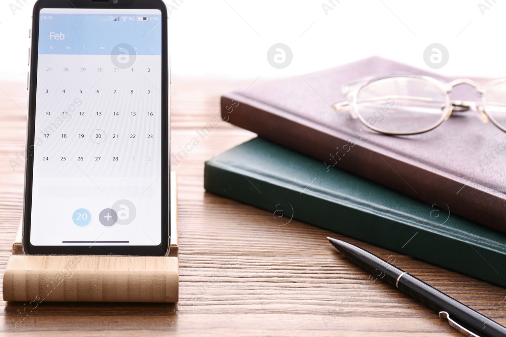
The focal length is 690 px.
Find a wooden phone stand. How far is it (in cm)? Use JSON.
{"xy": [95, 273], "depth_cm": 33.1}
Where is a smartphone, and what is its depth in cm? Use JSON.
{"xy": [97, 128], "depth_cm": 36.3}
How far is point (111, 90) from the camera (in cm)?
36.5
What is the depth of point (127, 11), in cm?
37.3
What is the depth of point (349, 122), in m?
0.44
